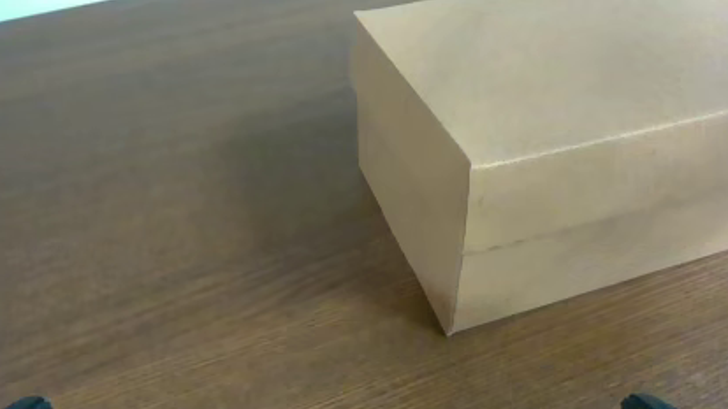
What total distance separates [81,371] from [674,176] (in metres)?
0.27

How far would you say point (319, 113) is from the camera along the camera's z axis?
40.3 cm

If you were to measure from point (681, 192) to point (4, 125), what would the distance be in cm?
42.5

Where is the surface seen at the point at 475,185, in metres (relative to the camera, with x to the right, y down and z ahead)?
(0.038, -0.007, 0.198)

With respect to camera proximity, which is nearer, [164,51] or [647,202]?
[647,202]

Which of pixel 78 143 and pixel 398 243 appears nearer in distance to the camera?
pixel 398 243

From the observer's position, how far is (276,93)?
421 millimetres

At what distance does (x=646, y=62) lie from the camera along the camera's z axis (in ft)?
0.80

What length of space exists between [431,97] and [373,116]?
7.0cm

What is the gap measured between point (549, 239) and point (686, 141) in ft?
0.20

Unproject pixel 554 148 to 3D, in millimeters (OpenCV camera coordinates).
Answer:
(66, -19, 201)

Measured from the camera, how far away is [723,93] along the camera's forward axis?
0.22 meters

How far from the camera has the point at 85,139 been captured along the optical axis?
0.39 metres

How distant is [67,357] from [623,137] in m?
0.26

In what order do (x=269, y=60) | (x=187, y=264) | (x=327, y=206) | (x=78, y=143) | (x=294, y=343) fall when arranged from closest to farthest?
(x=294, y=343) < (x=187, y=264) < (x=327, y=206) < (x=78, y=143) < (x=269, y=60)

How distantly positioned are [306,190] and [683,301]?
8.17 inches

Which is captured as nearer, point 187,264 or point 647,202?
point 647,202

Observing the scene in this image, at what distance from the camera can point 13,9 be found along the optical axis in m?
0.53

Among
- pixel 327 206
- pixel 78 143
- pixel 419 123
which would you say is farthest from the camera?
pixel 78 143

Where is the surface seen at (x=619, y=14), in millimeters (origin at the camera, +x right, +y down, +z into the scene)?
(120, -89, 274)

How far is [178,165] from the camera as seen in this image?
363 mm

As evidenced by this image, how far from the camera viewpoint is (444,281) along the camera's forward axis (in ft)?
0.83

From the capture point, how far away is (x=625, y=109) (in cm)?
21.7
